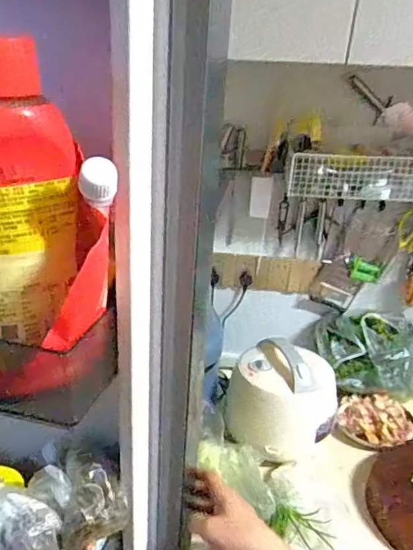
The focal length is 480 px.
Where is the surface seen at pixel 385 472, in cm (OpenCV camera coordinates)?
(35.6, 39.7, 96.3)

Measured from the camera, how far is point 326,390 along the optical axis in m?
1.017

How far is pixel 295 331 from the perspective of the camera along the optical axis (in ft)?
4.009

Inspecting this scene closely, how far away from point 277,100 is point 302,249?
35.6 cm

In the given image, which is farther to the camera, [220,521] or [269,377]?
[269,377]

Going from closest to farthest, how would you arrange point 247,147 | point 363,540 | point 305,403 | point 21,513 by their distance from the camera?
1. point 21,513
2. point 363,540
3. point 305,403
4. point 247,147

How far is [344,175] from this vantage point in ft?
3.366

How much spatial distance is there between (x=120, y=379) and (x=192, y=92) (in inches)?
8.92

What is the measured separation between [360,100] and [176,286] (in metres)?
0.921

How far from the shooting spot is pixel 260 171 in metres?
1.142

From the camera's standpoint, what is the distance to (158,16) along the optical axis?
12.59 inches

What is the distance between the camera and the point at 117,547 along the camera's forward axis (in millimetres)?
470

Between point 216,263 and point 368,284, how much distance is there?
38.4 centimetres

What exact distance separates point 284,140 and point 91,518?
2.898 feet

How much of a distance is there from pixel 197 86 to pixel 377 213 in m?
0.920

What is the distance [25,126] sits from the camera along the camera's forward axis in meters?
0.296

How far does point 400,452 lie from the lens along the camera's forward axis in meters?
1.009

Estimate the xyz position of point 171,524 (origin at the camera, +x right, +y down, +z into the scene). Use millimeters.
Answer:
(-36, 263, 486)

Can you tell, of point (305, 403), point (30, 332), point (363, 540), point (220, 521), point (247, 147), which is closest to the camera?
point (30, 332)

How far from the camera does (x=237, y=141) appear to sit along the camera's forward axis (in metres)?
1.136

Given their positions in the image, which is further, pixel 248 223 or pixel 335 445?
pixel 248 223

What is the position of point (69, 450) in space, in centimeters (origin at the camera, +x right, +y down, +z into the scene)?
(-13.7, 17.5, 46.0)

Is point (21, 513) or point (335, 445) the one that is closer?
point (21, 513)
